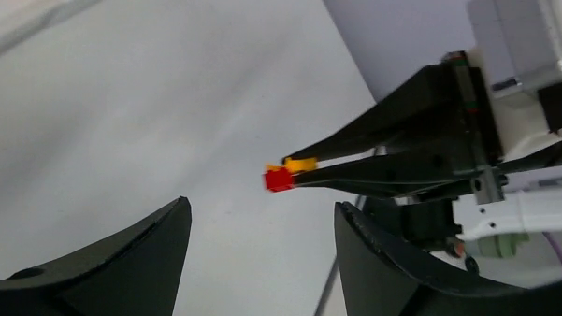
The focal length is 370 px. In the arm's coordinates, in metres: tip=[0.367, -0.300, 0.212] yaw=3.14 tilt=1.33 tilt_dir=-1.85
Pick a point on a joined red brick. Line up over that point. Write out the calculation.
Joined red brick: at (278, 178)
Spot straight below the gripper: (74, 240)
Offset right in the picture ≈ 0.052 m
Offset up in the picture ≈ 0.030 m
Picture right, in the arm's axes = (cos(yaw), sin(yaw)) = (cos(3.14), sin(3.14)) = (-1.000, 0.002)
Picture up, in the arm's axes = (-sin(yaw), cos(yaw)) = (-0.002, -1.000)
Move = offset right × picture right + offset up × picture up = 0.052 × (-1.000, 0.002) + 0.030 × (-0.002, -1.000) = (-0.052, -0.030) m
New position = tip + move = (0.367, -0.300) + (-0.052, -0.030) = (0.315, -0.330) m
Length of the move = √((-0.052)² + (-0.030)²) = 0.060 m
Lined up before moving (within 0.02 m)? 0.060 ≥ 0.02, so no
